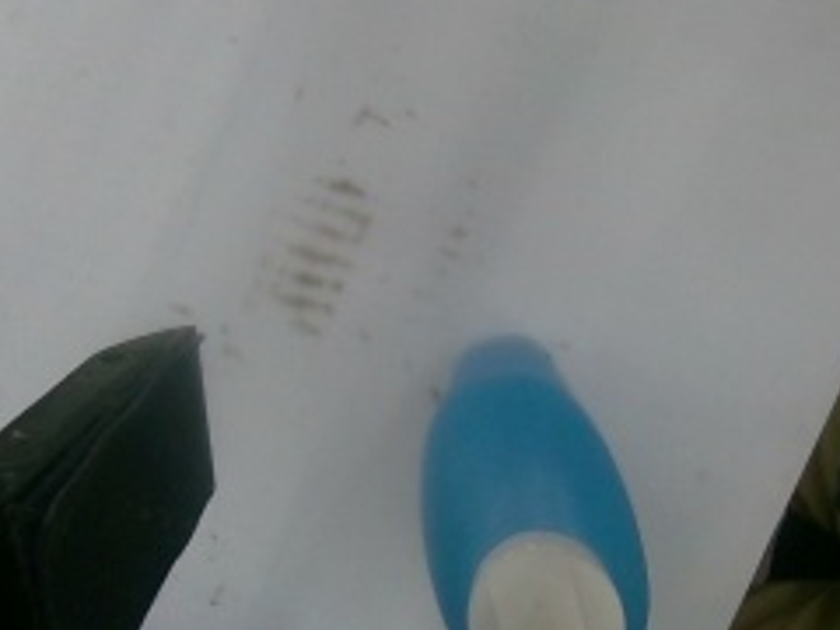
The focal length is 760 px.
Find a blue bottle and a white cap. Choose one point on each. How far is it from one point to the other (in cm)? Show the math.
Blue bottle: at (537, 568), depth ≈ 15.9 cm
White cap: at (547, 628), depth ≈ 15.2 cm
Gap across the image ≈ 1.0 cm
Depth gap = 15.9 − 15.2 = 0.7 cm
Total distance = √(gap across the image² + depth gap²) = √(1.0² + 0.7²) = 1.2 cm
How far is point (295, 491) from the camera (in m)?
0.352
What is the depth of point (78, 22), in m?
0.349
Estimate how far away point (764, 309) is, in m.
0.338
